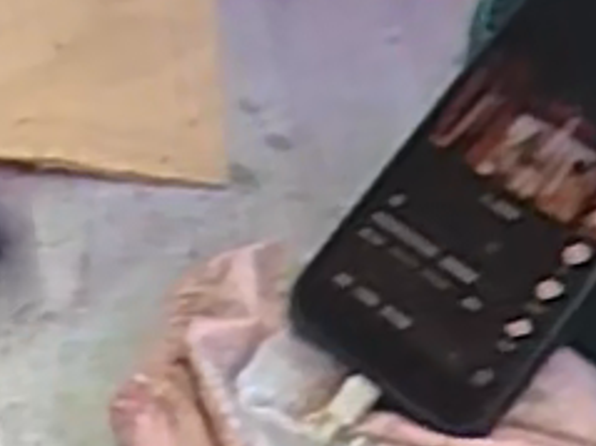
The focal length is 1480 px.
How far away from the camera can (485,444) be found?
0.439m

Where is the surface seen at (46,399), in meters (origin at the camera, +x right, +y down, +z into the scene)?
(-0.082, 0.058, 0.477)

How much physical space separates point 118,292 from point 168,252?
0.109ft

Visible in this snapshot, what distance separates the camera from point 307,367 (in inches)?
18.66

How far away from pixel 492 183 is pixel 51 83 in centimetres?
20.5

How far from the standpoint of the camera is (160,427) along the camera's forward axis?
444mm

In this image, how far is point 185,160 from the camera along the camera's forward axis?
0.579 m

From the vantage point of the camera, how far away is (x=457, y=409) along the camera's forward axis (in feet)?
1.466

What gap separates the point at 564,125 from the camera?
467 millimetres

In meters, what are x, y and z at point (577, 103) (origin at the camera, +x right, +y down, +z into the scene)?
(0.087, -0.037, 0.470)

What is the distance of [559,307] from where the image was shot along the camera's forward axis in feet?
1.469

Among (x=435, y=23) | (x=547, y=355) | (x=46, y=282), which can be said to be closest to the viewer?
(x=547, y=355)

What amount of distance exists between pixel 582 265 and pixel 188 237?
16.3cm

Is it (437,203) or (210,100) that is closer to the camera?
(437,203)

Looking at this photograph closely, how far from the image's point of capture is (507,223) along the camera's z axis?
46.3 centimetres

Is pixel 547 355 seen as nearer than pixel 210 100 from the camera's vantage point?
Yes

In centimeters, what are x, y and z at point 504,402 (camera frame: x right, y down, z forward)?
(6.1, 5.3, 44.5)

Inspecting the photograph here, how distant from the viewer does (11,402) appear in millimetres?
475

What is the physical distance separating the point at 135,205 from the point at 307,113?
9.5 cm

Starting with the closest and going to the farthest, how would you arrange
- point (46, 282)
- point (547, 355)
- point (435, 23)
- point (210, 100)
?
point (547, 355) → point (46, 282) → point (210, 100) → point (435, 23)

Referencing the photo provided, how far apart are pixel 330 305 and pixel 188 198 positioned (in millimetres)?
112

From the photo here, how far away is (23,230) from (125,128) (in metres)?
0.067

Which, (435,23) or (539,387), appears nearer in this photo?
(539,387)
